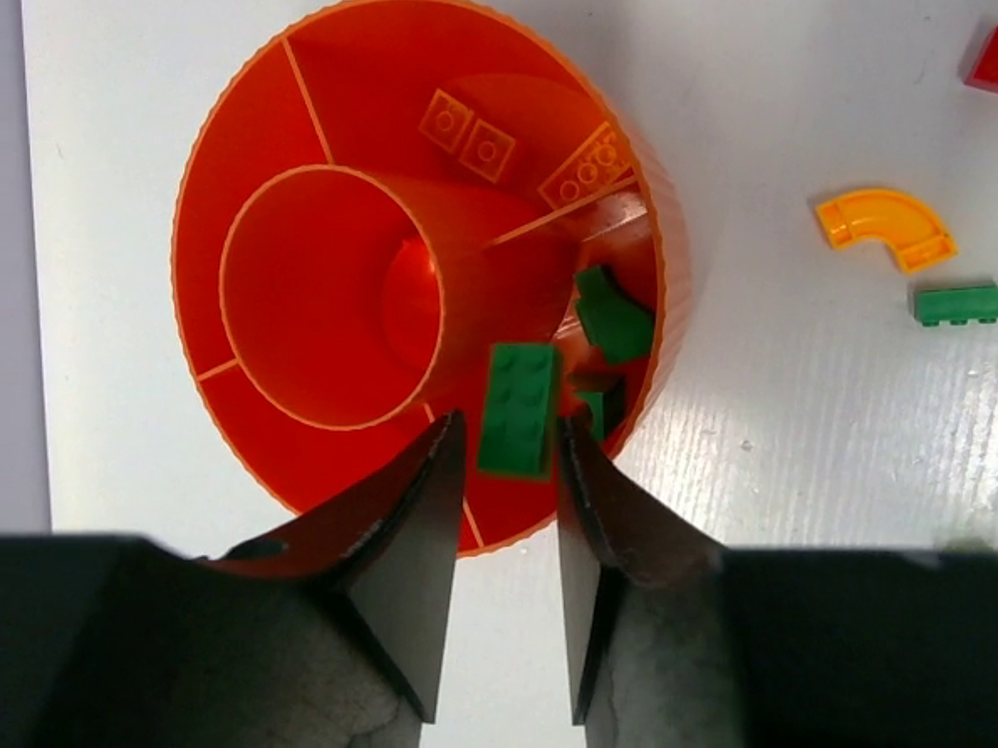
left or right: which way does the bowl at pixel (254, 79) go to reach the green brick at pixel (517, 411)?
Answer: right
relative to the bowl at pixel (254, 79), is the green brick at pixel (517, 411) down or up in the photo
Answer: down
